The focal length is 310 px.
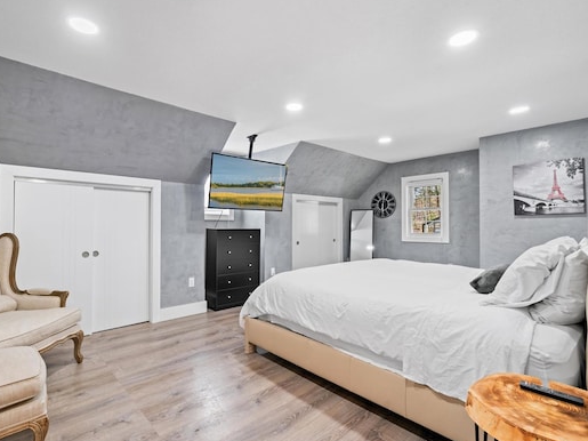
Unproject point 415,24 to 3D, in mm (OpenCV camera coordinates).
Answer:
(726, -1186, 1946)

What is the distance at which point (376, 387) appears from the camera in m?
2.06

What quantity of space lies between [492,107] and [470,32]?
1.66 meters

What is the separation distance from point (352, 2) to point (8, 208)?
11.6 feet

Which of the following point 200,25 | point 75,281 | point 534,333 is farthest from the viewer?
point 75,281

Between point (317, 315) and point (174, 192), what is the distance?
2.84 metres

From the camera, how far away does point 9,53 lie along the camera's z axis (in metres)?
2.18

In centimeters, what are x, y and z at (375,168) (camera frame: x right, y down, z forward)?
(159, -102, 626)

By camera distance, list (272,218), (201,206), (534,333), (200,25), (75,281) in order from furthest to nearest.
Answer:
(272,218)
(201,206)
(75,281)
(200,25)
(534,333)

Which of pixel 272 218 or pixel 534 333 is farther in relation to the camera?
pixel 272 218

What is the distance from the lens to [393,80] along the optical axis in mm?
2714

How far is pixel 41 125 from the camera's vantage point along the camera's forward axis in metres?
2.79

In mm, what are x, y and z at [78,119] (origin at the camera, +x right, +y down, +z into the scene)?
(-2104, -980, 2911)

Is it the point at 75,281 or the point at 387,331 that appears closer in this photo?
the point at 387,331

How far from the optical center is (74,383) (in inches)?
93.9

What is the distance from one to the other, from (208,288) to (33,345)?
2.45 metres

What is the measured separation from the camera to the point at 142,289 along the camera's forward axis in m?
3.97

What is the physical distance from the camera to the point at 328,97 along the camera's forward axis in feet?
10.00

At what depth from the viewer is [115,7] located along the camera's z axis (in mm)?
1713

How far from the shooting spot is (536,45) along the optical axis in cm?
221

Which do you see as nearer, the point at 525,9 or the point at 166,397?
the point at 525,9

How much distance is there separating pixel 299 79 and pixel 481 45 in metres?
1.30

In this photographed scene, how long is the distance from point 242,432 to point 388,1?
104 inches
